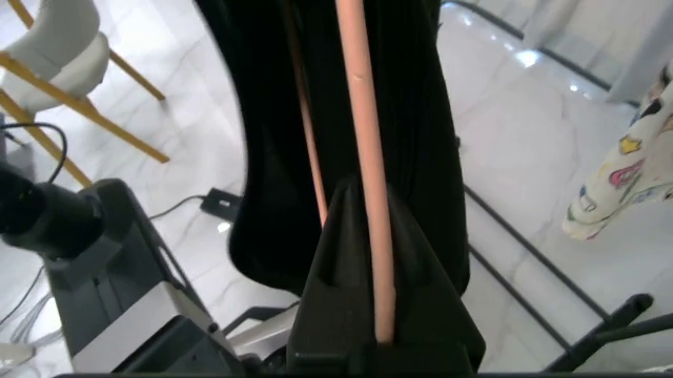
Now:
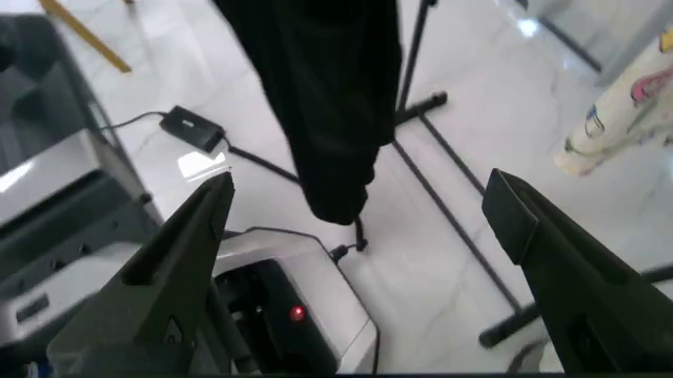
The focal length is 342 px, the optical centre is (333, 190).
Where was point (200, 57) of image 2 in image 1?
[227, 138]
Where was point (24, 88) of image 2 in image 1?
[114, 251]
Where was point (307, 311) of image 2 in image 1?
out of view
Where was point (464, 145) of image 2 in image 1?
[485, 184]
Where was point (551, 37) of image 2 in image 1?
[552, 63]
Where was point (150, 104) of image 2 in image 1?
[190, 189]
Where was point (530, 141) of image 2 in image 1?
[550, 170]
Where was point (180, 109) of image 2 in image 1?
[216, 191]
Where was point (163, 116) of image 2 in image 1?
[202, 199]
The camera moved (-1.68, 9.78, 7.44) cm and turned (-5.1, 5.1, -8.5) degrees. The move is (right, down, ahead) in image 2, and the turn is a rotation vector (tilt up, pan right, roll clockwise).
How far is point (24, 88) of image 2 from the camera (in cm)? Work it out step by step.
In image 1: (114, 251)
Lens distortion: small
With the camera's turn undone = (114, 251) rotated by (5.1, -5.1, 8.5) degrees = (66, 186)
Shift in y = 186 - 88 = 98 px
Pixels from centre = 186 - 190 = -4 px
Depth = (focal length × move down - pixels from centre × move ahead) / shift = (342 × 9.78 - (-4) × 7.44) / 98 = (3344.76 - (-29.76)) / 98 = 3374.52 / 98 = 34.4 cm
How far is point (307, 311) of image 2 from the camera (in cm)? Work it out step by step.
In image 1: out of view, so can't triangulate
Depth ≈ 70.8 cm
